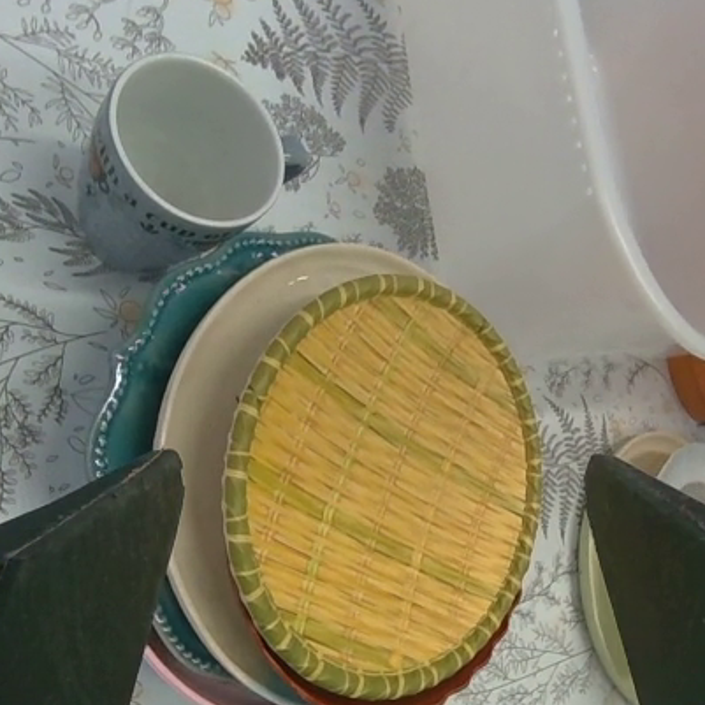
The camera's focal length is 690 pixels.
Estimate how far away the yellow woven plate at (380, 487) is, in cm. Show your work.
Actual size ≈ 17.2 cm
Edge pixels: (381, 276), (381, 698)
Size in pixels = 698 - 276 = 422 px
Distance = focal length · actual size / size in pixels = 690 · 17.2 / 422 = 28.1 cm
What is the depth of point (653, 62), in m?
0.56
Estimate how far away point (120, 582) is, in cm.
11.7
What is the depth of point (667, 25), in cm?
54.1
